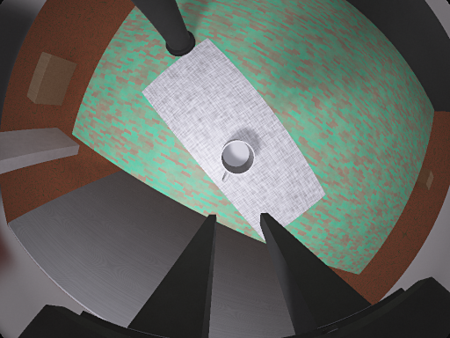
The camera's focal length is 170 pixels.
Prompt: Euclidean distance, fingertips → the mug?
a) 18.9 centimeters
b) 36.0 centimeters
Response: b)

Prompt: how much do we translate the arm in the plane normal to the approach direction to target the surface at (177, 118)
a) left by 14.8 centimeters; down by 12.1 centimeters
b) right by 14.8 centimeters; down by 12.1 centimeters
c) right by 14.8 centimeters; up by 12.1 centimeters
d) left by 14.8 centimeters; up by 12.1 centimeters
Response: d)

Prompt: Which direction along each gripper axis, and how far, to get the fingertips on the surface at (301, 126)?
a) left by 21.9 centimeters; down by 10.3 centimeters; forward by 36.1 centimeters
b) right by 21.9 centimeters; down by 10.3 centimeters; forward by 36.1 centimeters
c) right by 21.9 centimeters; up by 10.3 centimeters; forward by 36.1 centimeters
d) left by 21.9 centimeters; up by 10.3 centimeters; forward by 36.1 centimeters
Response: c)

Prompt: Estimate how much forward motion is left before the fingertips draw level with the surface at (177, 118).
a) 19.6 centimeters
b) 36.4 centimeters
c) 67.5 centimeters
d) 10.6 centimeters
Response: b)

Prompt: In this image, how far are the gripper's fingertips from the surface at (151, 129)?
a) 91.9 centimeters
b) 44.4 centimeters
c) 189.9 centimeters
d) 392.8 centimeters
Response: b)

